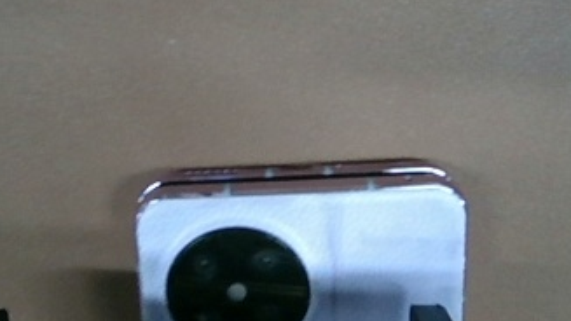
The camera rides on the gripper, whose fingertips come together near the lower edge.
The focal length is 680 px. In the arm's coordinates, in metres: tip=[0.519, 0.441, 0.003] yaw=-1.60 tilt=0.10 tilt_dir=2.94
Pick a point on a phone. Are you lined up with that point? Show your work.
Phone: at (283, 274)
Spot straight below the gripper: (211, 318)
Error right in the image ≈ 0.017 m
Error up in the image ≈ 0.021 m
Image right, in the arm's axes = (cos(yaw), sin(yaw)) = (cos(-1.60), sin(-1.60)) = (-0.029, -1.000)
Image up, in the arm's axes = (-sin(yaw), cos(yaw)) = (1.000, -0.029)
Move = error right · image right + error up · image up = 0.017 · (-0.029, -1.000) + 0.021 · (1.000, -0.029) = (0.021, -0.018) m
New position = tip + move = (0.519, 0.441) + (0.021, -0.018) = (0.540, 0.423) m
Length of the move = √(0.021² + (-0.018)²) = 0.028 m
Lined up (within 0.02 m)? 0.028 ≥ 0.02, so no
